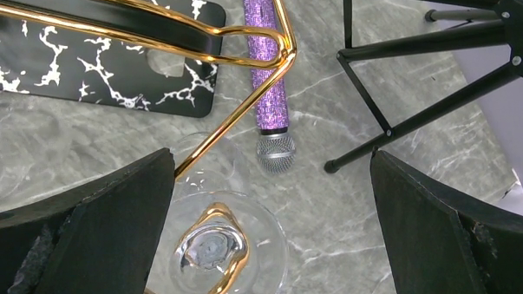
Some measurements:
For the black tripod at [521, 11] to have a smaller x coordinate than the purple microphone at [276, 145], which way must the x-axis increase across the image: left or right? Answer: left
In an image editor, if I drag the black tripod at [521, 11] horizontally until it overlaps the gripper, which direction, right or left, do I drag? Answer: left
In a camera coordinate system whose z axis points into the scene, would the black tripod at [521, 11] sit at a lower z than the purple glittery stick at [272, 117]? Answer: yes
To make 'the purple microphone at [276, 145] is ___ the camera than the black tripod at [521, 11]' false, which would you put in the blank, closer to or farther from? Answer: closer to
